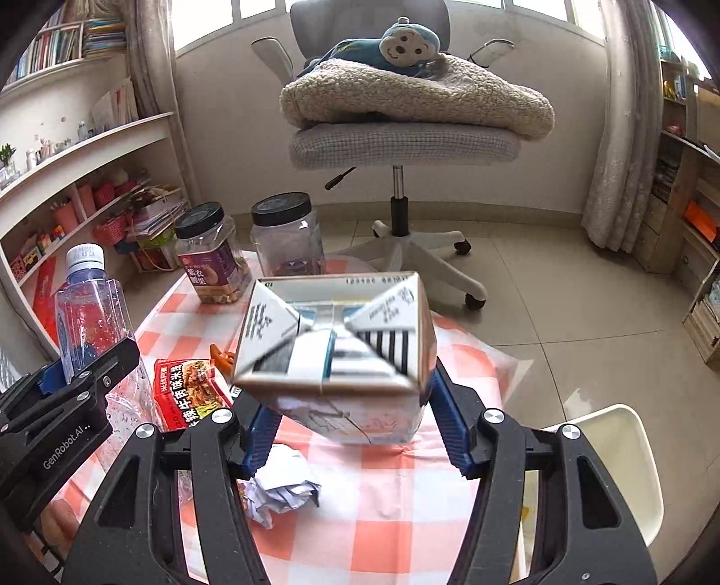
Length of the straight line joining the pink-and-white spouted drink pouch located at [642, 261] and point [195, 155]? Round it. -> I can't see the pink-and-white spouted drink pouch here.
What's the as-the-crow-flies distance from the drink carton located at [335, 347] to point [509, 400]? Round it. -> 63 centimetres
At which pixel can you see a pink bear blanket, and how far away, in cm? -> There isn't a pink bear blanket in this view.
